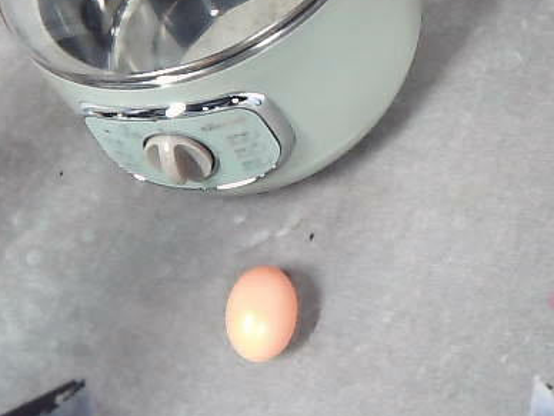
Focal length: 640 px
> After releasing the lid, which way in the camera image should the wrist move to get to the egg at (262, 310), left or right?
A. right
B. left
A. right
> Pushing the lid rightward: does that bring it nearer the image centre?
A. no
B. yes
B. yes
> Trimming the image from the top edge downward, which of the lid or the egg at (262, 310) stays visible longer?
A. the lid
B. the egg
B. the egg
> If the knob slid straight toward the gripper, which way would it move across this image, left or right?
A. left
B. right
B. right
> Select false or true: in the wrist camera view, the gripper is to the left of the knob.
A. false
B. true
A. false
